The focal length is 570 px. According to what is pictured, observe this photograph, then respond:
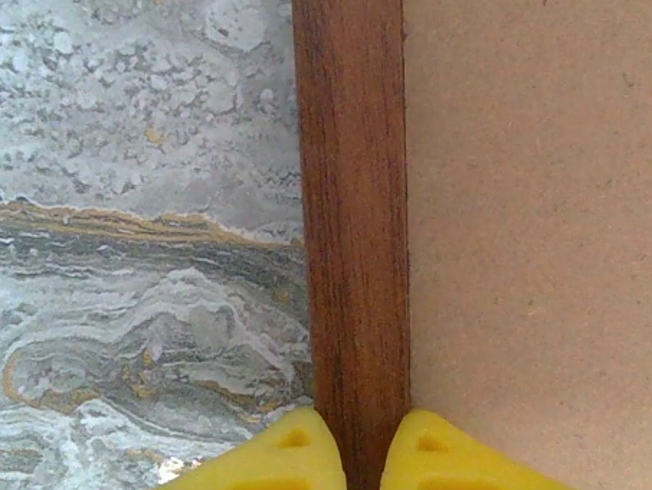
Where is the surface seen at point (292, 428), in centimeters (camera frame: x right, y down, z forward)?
(-0.5, 2.7, 8.5)

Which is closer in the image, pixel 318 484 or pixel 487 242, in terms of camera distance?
pixel 318 484

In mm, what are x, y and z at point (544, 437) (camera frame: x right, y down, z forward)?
(42, 37, 107)

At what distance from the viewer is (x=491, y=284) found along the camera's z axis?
0.331 ft

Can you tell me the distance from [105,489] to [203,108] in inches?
2.99

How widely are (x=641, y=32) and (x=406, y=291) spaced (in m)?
0.059

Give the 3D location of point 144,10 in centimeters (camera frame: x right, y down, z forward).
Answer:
(-3.0, -3.9, 9.5)

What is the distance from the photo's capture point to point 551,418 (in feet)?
0.347

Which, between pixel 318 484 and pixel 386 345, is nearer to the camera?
pixel 318 484

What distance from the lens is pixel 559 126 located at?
95mm

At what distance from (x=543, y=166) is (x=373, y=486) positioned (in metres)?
0.060

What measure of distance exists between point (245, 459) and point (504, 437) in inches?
2.17

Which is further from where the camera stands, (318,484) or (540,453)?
(540,453)

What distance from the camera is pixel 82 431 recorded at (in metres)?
0.110

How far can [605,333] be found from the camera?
102 mm

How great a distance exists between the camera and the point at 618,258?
0.100 metres

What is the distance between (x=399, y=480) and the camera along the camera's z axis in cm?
6.9

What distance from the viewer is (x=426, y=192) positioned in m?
0.098

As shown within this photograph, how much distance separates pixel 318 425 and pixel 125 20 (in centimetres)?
7.3

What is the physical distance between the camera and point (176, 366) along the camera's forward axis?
0.352ft

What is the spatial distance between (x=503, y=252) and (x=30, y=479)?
100 mm
